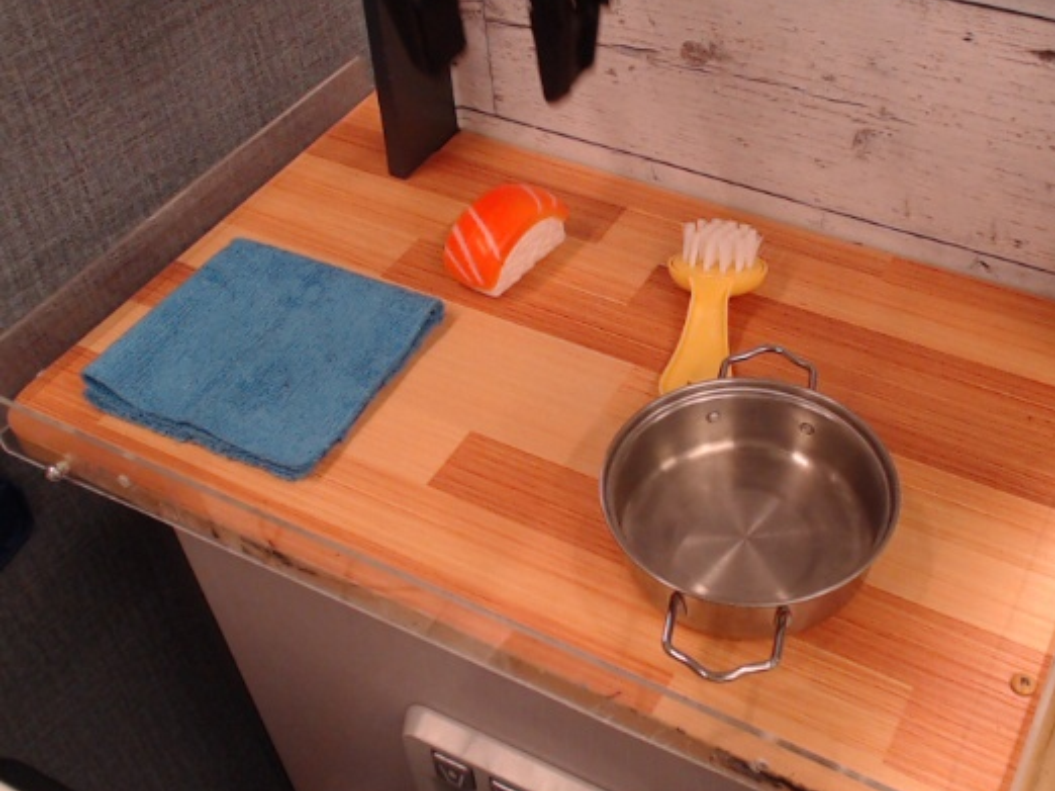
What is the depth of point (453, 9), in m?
0.478
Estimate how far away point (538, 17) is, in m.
0.428
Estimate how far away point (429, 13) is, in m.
0.464
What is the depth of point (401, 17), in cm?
45.8
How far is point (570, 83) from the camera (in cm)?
44.8
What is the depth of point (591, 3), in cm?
42.6
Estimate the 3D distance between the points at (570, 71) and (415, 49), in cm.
6.7
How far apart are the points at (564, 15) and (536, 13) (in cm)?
1.1
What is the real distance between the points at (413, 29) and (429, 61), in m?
0.016
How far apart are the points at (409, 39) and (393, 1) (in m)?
0.016
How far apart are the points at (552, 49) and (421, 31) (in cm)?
6.0
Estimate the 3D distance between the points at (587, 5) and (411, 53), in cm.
8.2
